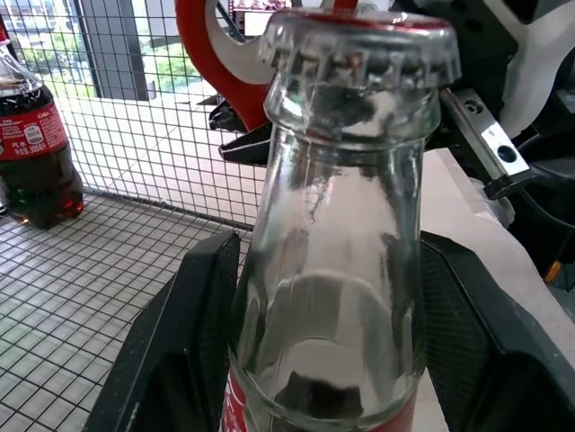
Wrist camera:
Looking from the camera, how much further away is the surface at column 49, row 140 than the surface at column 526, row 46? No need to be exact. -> 0.17 m
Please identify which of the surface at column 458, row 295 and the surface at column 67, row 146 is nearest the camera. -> the surface at column 458, row 295
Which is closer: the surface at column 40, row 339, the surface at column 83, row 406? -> the surface at column 83, row 406
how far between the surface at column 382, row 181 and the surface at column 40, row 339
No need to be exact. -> 0.23 m
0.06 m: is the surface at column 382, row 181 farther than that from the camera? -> yes
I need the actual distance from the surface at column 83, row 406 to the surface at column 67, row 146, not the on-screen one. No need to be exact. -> 0.21 m
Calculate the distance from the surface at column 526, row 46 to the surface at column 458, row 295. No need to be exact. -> 0.09 m
